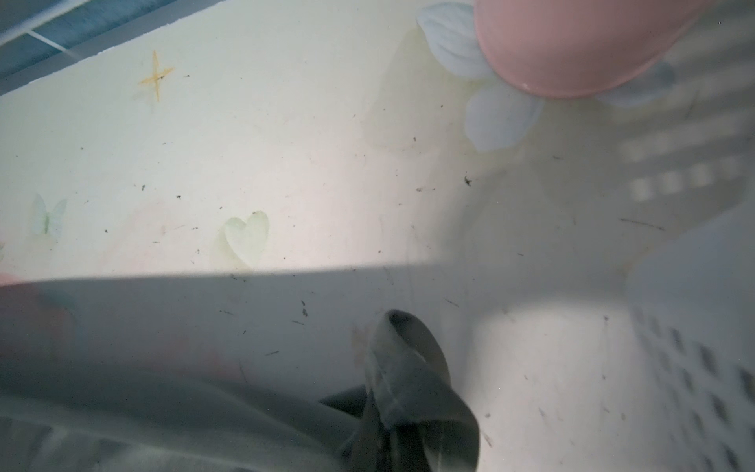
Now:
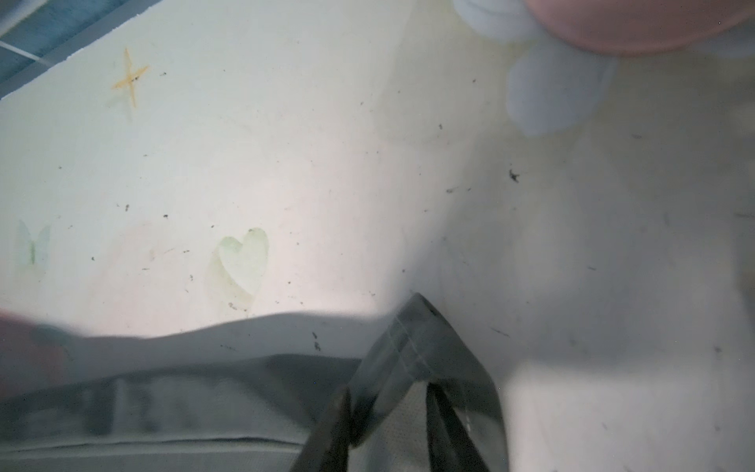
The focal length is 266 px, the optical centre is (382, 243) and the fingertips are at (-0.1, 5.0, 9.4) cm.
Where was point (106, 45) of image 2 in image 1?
[136, 46]
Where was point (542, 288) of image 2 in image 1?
[485, 269]
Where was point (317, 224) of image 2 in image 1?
[311, 210]
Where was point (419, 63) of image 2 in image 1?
[401, 88]
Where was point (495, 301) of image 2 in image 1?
[449, 278]
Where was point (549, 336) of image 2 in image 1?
[488, 306]
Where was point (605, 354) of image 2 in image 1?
[528, 321]
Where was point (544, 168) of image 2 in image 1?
[490, 177]
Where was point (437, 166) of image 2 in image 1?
[410, 170]
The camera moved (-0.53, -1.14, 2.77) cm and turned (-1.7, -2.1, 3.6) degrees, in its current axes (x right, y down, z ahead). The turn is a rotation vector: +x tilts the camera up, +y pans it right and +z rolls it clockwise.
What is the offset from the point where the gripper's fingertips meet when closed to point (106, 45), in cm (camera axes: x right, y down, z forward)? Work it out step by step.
Match in image 1: (136, 46)
Lens distortion: small
With the camera's turn undone = (136, 46) rotated by (1.7, 2.1, -3.6) degrees = (137, 56)
Disparity in x = 137 − 106 = 31 px
Pixels from centre = 137 − 382 = -245 px
Depth = (focal length × move right − pixels from centre × move ahead) / disparity = (266 × (-0.53) − (-245) × 2.77) / 31 = (-140.98 − (-678.65)) / 31 = 537.67 / 31 = 17.3 cm
Right of the camera ≈ -18.0 cm
Down from the camera ≈ -12.1 cm
Offset = (right, down, depth) − fingertips = (-18.0, -12.1, 17.3) − (-0.1, 5.0, 9.4) = (-17.9, -17.1, 7.9) cm
Between the fingers? no
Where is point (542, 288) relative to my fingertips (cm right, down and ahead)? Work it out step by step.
Match in image 1: (485, 269)
Lens distortion: small
With the camera's turn undone = (485, 269) rotated by (1.7, 2.1, -3.6) degrees = (497, 254)
Disparity in x = 497 − 542 = -45 px
Pixels from centre = 497 − 382 = 115 px
Depth = (focal length × move right − pixels from centre × move ahead) / disparity = (266 × (-0.53) − 115 × 2.77) / (-45) = (-140.98 − 318.55) / (-45) = -459.53 / (-45) = 10.2 cm
Right of the camera = (x − centre x) × depth / focal length = (542 − 382) × 10.2 / 266 = 6.1 cm
Down from the camera = (y − centre y) × depth / focal length = (288 − 243) × 10.2 / 266 = 1.7 cm
Offset = (right, down, depth) − fingertips = (6.1, 1.7, 10.2) − (-0.1, 5.0, 9.4) = (6.2, -3.3, 0.8) cm
Between the fingers? no
